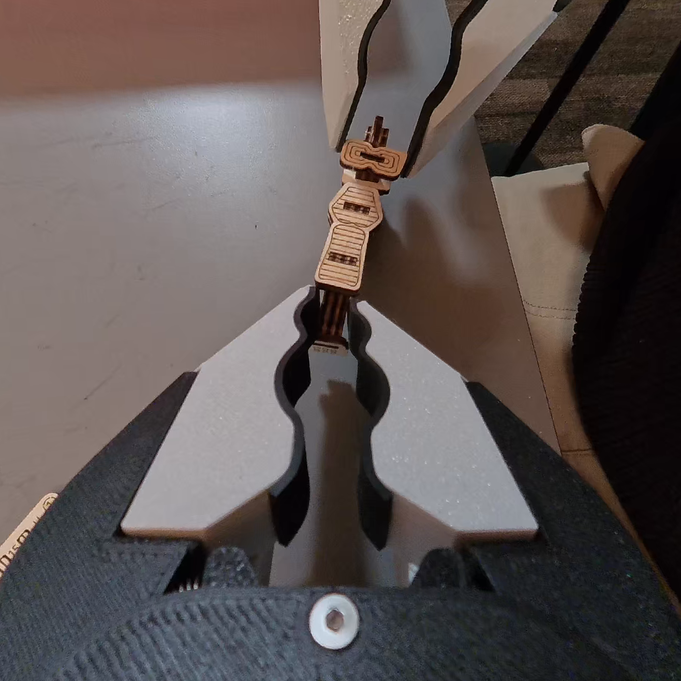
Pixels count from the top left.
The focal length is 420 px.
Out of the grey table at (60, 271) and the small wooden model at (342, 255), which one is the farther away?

The grey table is further.

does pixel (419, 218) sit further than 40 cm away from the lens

No

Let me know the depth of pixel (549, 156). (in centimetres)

109.2 cm.

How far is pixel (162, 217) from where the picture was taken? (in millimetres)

Maybe 186 mm.

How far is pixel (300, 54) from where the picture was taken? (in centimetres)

About 21.5 cm from the camera.

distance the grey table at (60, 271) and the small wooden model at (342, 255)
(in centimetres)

My estimate is 12.6 cm.

